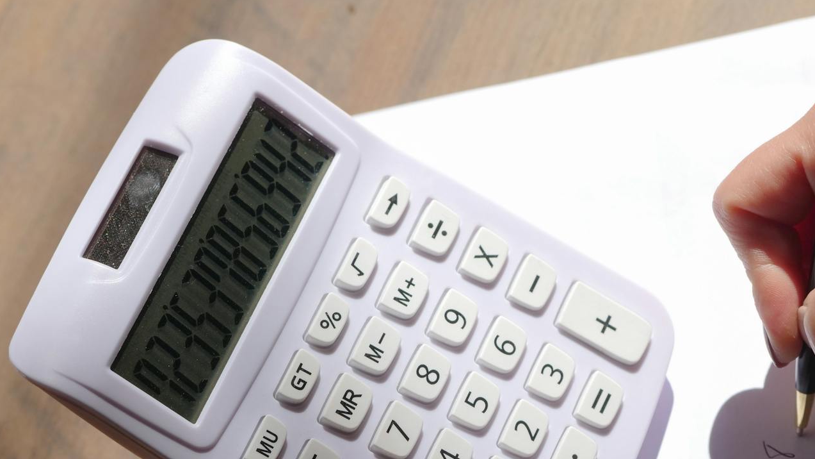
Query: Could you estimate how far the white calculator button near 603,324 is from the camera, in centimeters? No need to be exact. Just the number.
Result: 27
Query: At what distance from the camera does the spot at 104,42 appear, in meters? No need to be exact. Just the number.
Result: 0.30
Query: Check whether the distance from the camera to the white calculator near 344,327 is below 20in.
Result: yes
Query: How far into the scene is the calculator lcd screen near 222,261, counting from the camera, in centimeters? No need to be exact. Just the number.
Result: 25
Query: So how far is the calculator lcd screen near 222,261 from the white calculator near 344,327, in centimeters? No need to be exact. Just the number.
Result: 3
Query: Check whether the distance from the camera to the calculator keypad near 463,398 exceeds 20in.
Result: no
